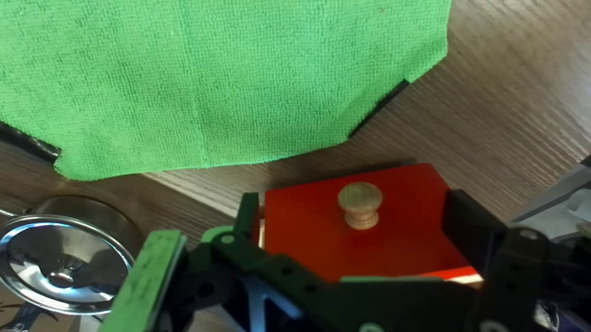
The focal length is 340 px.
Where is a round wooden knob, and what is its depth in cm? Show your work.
Location: (361, 205)
Edge pixels: (360, 182), (360, 230)
Apparent size = 230 - 182 = 48 px
Physical size ≈ 2.6 cm
Distance from the camera = focal length × physical size / apparent size = 340 × 2.6 / 48 = 18.4 cm
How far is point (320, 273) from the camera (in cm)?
15.8
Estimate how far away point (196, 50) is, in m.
0.194
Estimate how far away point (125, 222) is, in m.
0.249
